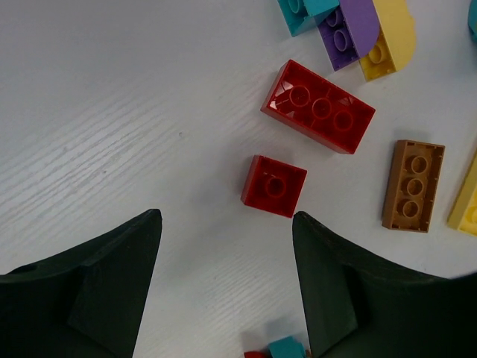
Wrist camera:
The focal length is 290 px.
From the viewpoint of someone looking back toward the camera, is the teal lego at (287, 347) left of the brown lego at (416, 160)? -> No.
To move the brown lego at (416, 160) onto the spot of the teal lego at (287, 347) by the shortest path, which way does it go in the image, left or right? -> Left.
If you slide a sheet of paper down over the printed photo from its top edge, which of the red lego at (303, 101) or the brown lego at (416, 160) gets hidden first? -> The red lego.
